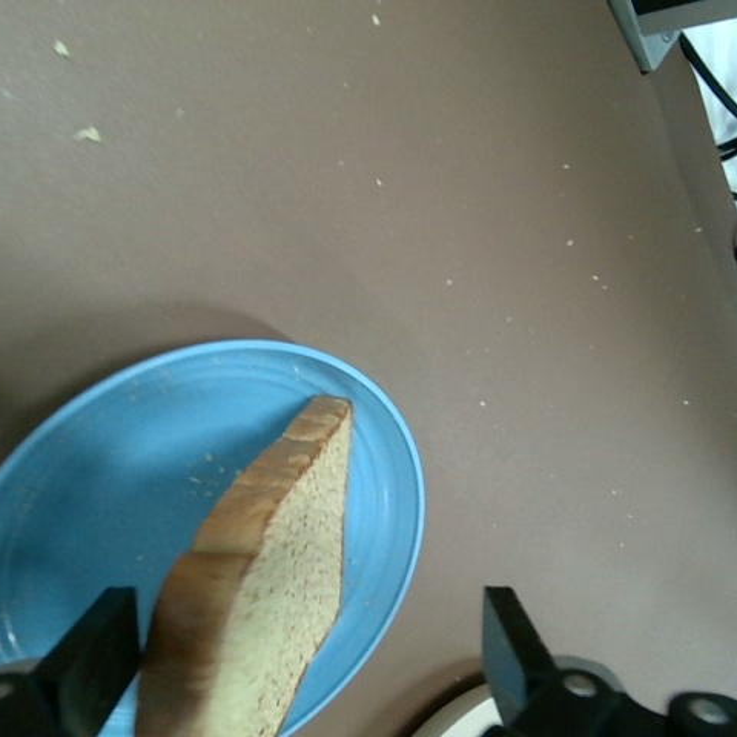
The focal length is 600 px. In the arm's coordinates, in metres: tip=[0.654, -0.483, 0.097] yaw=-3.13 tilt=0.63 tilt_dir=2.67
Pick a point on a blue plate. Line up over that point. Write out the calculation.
Blue plate: pixel (92, 507)
Going straight down, the gripper lands at: (281, 564)
Offset right in the picture ≈ -0.040 m
Offset up in the picture ≈ -0.007 m (as if seen from straight overhead; perspective puts the point's pixel above the landing spot)
Picture right, in the arm's axes = (cos(yaw), sin(yaw)) = (cos(-3.13), sin(-3.13)) = (-1.000, -0.012)
Picture up, in the arm's axes = (-sin(yaw), cos(yaw)) = (0.012, -1.000)
Move = offset right × picture right + offset up × picture up = -0.040 × (-1.000, -0.012) + (-0.007) × (0.012, -1.000) = (0.040, 0.007) m
New position = tip + move = (0.654, -0.483) + (0.040, 0.007) = (0.694, -0.476) m
Distance to move = √(0.040² + 0.007²) = 0.041 m
Lined up before the move (within 0.02 m)? 0.041 ≥ 0.02, so no
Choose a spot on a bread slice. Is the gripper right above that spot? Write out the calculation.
Bread slice: pixel (246, 610)
Going straight down, the gripper lands at: (281, 564)
Offset right in the picture ≈ -0.018 m
Offset up in the picture ≈ 0.004 m
Picture right, in the arm's axes = (cos(yaw), sin(yaw)) = (cos(-3.13), sin(-3.13)) = (-1.000, -0.012)
Picture up, in the arm's axes = (-sin(yaw), cos(yaw)) = (0.012, -1.000)
Move = offset right × picture right + offset up × picture up = -0.018 × (-1.000, -0.012) + 0.004 × (0.012, -1.000) = (0.018, -0.004) m
New position = tip + move = (0.654, -0.483) + (0.018, -0.004) = (0.672, -0.487) m
Distance to move = √(0.018² + (-0.004)²) = 0.018 m
Lined up (within 0.02 m)? 0.018 < 0.02, so yes
